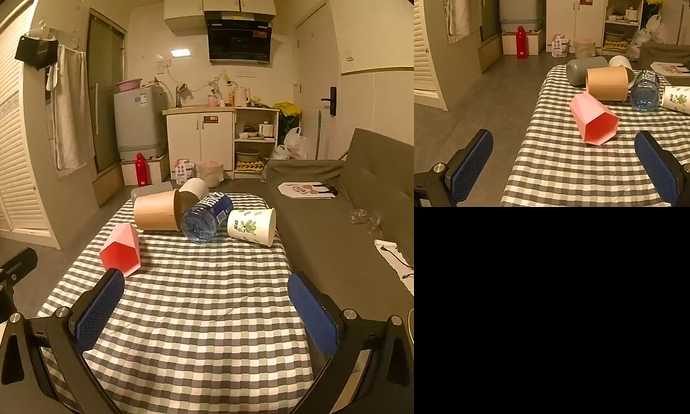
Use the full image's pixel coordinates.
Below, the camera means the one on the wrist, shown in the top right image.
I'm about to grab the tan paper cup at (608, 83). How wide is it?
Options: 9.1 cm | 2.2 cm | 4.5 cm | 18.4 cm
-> 9.1 cm
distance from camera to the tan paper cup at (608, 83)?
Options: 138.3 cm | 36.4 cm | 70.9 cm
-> 36.4 cm
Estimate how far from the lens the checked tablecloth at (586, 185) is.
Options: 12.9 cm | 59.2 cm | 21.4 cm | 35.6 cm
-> 21.4 cm
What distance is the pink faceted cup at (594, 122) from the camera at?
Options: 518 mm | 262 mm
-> 262 mm
